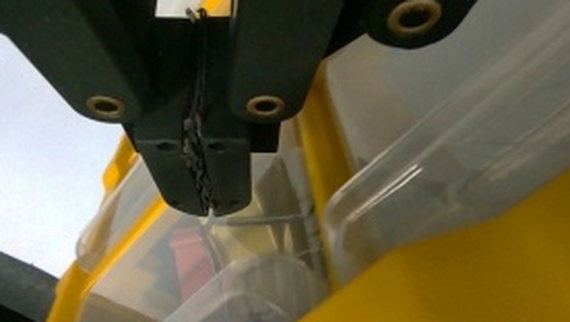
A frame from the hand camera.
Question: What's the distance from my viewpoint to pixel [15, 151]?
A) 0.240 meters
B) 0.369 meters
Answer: B) 0.369 meters

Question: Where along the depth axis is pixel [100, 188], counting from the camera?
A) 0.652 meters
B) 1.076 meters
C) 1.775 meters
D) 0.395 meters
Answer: D) 0.395 meters

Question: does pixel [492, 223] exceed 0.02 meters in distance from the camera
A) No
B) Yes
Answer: B) Yes

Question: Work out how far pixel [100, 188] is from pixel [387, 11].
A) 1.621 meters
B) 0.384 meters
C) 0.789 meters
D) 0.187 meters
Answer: B) 0.384 meters

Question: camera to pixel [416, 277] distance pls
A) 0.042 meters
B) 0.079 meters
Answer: A) 0.042 meters

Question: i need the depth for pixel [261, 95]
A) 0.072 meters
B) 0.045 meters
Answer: A) 0.072 meters

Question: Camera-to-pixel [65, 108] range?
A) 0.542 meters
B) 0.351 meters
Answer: B) 0.351 meters

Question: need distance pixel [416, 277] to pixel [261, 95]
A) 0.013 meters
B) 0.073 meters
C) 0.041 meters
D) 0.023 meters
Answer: C) 0.041 meters

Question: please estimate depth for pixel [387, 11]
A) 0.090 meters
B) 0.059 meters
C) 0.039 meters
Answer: B) 0.059 meters

